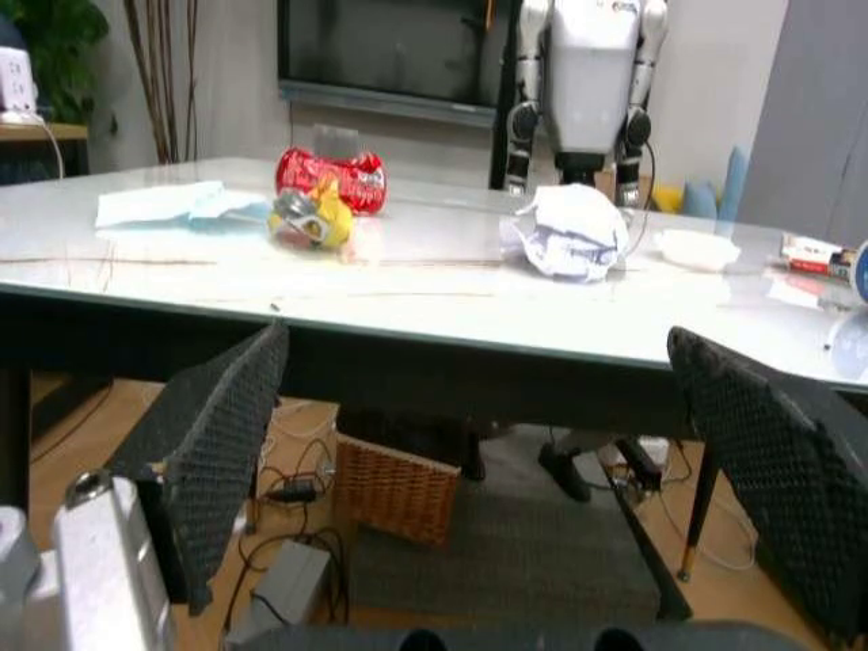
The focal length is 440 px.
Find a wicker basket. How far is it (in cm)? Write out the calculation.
Position in the image: (396, 491)
Endpoints: (336, 475), (450, 508)
Apparent size = √((450 - 336)² + (508 - 475)²) = 119 px
Actual size ≈ 28.5 cm
Depth = focal length · actual size / apparent size = 440 · 28.5 / 119 = 105.4 cm
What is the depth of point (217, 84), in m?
2.437
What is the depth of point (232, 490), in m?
0.089
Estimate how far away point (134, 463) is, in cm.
7.2
